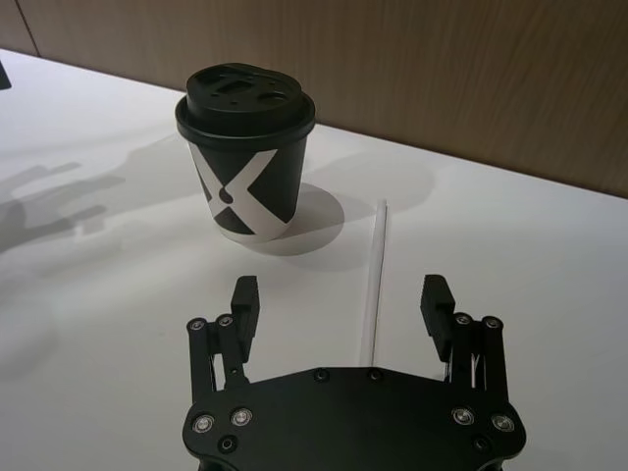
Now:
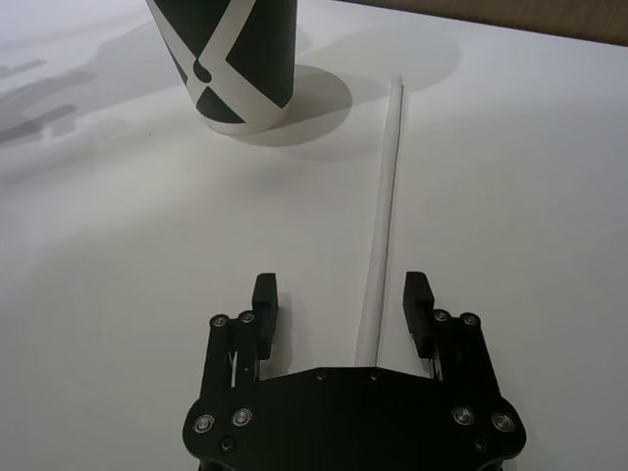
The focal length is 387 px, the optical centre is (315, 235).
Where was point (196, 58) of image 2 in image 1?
[223, 186]
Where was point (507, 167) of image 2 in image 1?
[473, 283]
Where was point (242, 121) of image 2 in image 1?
[253, 233]
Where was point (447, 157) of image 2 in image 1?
[424, 272]
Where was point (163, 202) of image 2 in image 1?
[180, 301]
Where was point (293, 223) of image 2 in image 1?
[294, 326]
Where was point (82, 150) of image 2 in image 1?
[110, 248]
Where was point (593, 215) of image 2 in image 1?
[543, 329]
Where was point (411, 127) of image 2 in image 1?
[394, 244]
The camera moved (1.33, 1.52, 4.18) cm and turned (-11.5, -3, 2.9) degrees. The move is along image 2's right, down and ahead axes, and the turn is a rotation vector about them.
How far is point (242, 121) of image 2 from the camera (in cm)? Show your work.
In image 1: (253, 233)
Lens distortion: small
Corrected for the turn = (253, 233) rotated by (11.5, 3, -2.9) degrees = (271, 157)
Parallax in y = 157 − 121 = 36 px
Pixels from centre = 157 − 235 = -78 px
Depth = (focal length × move down − pixels from centre × move ahead) / parallax = (387 × 1.52 − (-78) × 4.18) / 36 = (588.24 − (-326.04)) / 36 = 914.28 / 36 = 25.4 cm
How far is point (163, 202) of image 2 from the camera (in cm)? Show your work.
In image 1: (180, 301)
Lens distortion: small
Corrected for the turn = (180, 301) rotated by (11.5, 3, -2.9) degrees = (206, 228)
Parallax in x = 206 − 163 = 43 px
Pixels from centre = 206 − 315 = -109 px
Depth = (focal length × move right − pixels from centre × move ahead) / parallax = (387 × 1.33 − (-109) × 4.18) / 43 = (514.71 − (-455.62)) / 43 = 970.33 / 43 = 22.6 cm
